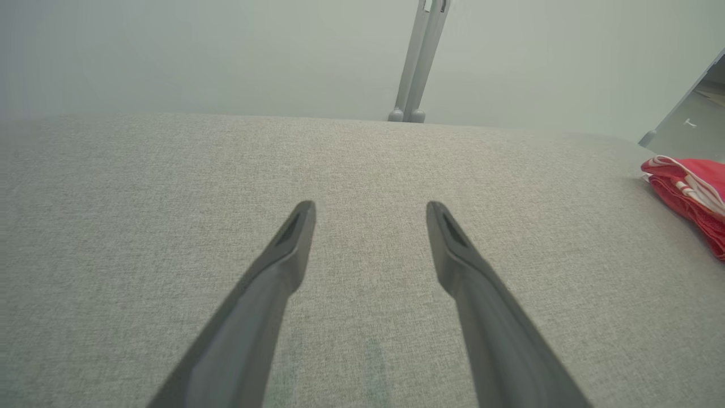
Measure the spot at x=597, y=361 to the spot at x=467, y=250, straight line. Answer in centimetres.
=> Approx. 19.0 cm
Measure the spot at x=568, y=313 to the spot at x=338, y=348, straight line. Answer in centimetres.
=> Approx. 17.1 cm
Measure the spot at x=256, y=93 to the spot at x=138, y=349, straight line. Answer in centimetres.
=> Approx. 58.6 cm
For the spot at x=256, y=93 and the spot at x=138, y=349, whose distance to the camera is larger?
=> The spot at x=256, y=93
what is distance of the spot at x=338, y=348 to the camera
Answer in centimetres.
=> Approx. 16.0 cm
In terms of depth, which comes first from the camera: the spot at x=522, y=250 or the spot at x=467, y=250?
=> The spot at x=467, y=250
